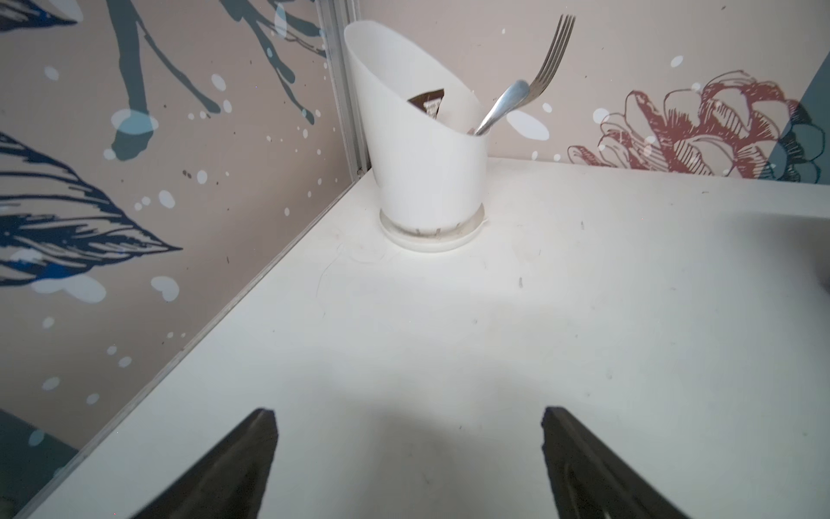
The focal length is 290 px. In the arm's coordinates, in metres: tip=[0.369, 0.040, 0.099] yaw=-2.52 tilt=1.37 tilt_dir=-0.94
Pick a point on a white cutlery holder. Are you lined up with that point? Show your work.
White cutlery holder: pixel (427, 179)
Where the gripper would land if it went straight down: (419, 502)
Error right in the picture ≈ 0.014 m
Error up in the picture ≈ 0.182 m
Picture right, in the arm's axes = (cos(yaw), sin(yaw)) = (cos(-2.52), sin(-2.52)) = (-0.813, -0.582)
Picture up, in the arm's axes = (-sin(yaw), cos(yaw)) = (0.582, -0.813)
Move = error right × picture right + error up × picture up = 0.014 × (-0.813, -0.582) + 0.182 × (0.582, -0.813) = (0.095, -0.156) m
New position = tip + move = (0.369, 0.040) + (0.095, -0.156) = (0.464, -0.116) m
Length of the move = √(0.095² + (-0.156)²) = 0.183 m
Lined up (within 0.02 m)? 0.183 ≥ 0.02, so no
